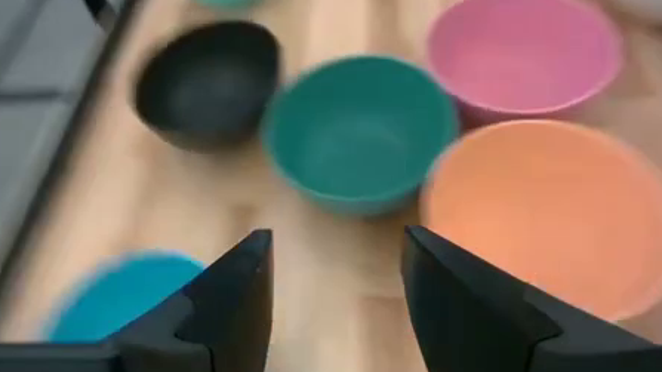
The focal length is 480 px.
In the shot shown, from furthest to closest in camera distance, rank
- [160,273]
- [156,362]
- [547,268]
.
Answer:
[547,268] → [160,273] → [156,362]

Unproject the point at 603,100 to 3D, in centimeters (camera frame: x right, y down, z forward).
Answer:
(24.4, -7.8, 44.8)

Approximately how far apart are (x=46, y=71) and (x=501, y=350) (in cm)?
238.5

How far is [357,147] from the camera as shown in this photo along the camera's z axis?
1.480 ft

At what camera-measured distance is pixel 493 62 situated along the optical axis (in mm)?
478

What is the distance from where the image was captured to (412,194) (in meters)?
0.363

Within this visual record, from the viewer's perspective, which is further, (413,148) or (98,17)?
(98,17)

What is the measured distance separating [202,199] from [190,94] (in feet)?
0.389

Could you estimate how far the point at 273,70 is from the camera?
0.468 m

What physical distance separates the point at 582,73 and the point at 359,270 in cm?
25.9

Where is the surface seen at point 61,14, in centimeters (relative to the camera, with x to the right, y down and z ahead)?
(-134.8, -85.9, 224.5)

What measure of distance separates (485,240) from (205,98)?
12.01 inches

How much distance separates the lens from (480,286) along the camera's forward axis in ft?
0.253

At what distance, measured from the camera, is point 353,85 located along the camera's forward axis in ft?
1.444

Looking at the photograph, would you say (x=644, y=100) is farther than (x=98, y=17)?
No

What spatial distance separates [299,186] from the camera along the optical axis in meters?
0.362

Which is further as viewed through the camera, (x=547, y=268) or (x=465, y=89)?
(x=465, y=89)

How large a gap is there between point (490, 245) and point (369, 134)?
0.146 metres

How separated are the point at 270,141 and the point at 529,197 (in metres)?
0.210

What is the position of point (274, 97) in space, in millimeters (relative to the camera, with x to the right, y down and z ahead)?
(-51, -79, 422)

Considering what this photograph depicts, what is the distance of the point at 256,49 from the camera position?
1.571 feet

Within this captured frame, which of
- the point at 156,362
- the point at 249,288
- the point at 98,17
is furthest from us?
the point at 98,17

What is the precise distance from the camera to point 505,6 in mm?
462
